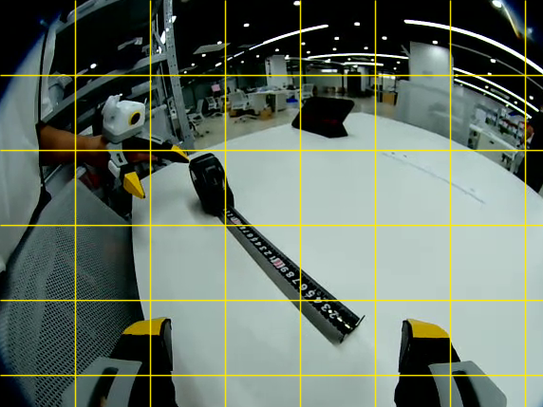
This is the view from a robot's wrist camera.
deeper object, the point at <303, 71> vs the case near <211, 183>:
The point at <303, 71>
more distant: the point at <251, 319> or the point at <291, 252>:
The point at <291, 252>
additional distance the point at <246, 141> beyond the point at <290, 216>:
32 centimeters
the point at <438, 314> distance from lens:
13 centimeters
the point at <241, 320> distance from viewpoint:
16 centimeters
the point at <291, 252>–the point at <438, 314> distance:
18 centimeters
